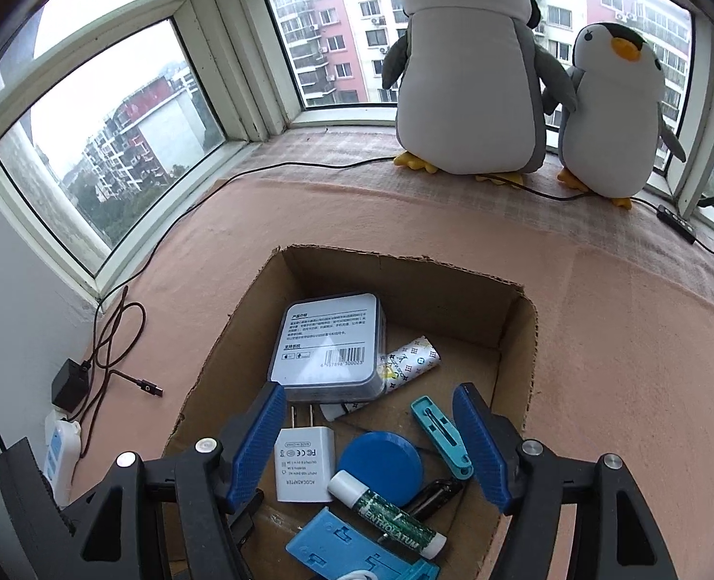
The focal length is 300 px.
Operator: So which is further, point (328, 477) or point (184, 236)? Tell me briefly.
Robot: Of point (328, 477) and point (184, 236), the one farther from the camera is point (184, 236).
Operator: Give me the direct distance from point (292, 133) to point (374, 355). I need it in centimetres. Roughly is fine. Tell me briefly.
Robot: Going straight from point (292, 133) to point (374, 355) covers 48 centimeters.
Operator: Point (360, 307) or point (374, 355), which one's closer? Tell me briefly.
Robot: Weighing point (374, 355) against point (360, 307) for camera distance, the nearer is point (374, 355).
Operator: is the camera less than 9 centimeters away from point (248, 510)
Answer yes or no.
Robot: No.
